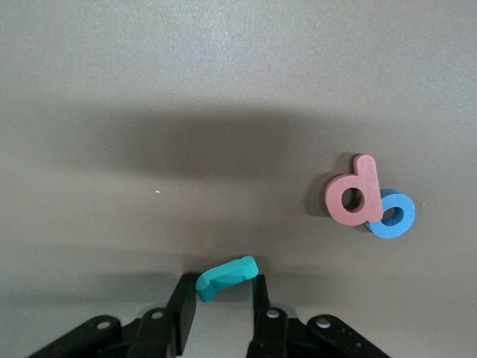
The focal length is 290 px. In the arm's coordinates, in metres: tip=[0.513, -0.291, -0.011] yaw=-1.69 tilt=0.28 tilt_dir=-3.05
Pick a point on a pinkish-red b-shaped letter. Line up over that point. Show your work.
Pinkish-red b-shaped letter: pixel (352, 197)
Going straight down, the gripper lands at: (222, 291)
Offset right in the picture ≈ 0.067 m
Offset up in the picture ≈ 0.057 m
Picture right, in the arm's axes = (cos(yaw), sin(yaw)) = (cos(-1.69), sin(-1.69)) = (-0.119, -0.993)
Picture up, in the arm's axes = (-sin(yaw), cos(yaw)) = (0.993, -0.119)
Move = offset right · picture right + offset up · picture up = 0.067 · (-0.119, -0.993) + 0.057 · (0.993, -0.119) = (0.049, -0.073) m
Target = tip + move = (0.513, -0.291) + (0.049, -0.073) = (0.562, -0.364) m
Distance to move = √(0.049² + (-0.073)²) = 0.088 m
Lined up before the move (within 0.02 m)? 0.088 ≥ 0.02, so no
